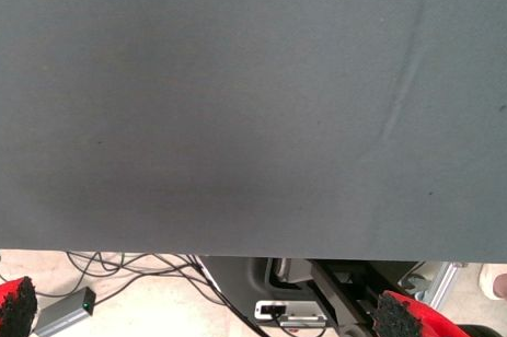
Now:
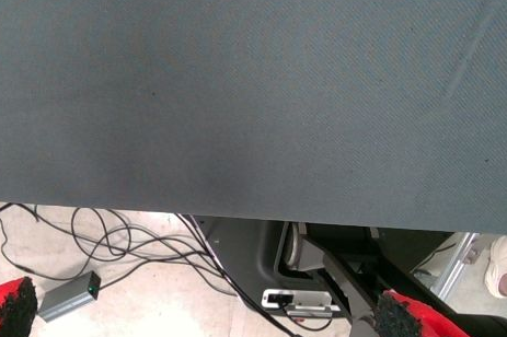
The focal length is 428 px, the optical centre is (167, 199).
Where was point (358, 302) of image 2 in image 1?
[345, 315]
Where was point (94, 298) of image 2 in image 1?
[90, 314]
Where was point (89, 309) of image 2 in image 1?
[84, 325]
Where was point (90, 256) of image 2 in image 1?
[84, 272]
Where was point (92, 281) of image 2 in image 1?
[87, 297]
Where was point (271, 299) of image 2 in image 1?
[263, 310]
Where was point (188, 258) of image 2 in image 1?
[182, 271]
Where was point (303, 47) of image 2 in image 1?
[240, 95]
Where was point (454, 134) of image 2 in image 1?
[397, 170]
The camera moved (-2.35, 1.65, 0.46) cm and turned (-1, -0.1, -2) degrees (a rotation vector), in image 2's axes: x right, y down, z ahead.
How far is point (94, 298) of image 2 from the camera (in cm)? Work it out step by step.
In image 1: (90, 314)
Lens distortion: small
With the camera's turn undone = (90, 314) rotated by (1, 0.1, 2) degrees = (87, 303)
Parallax in x = 87 - 94 = -7 px, too small to triangulate
Depth by eye ~ 133.6 cm
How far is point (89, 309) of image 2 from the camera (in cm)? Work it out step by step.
In image 1: (84, 325)
Lens distortion: small
With the camera's turn undone = (84, 325) rotated by (1, 0.1, 2) degrees = (81, 314)
Parallax in x = 81 - 89 = -8 px, too small to triangulate
Depth by eye ~ 146.3 cm
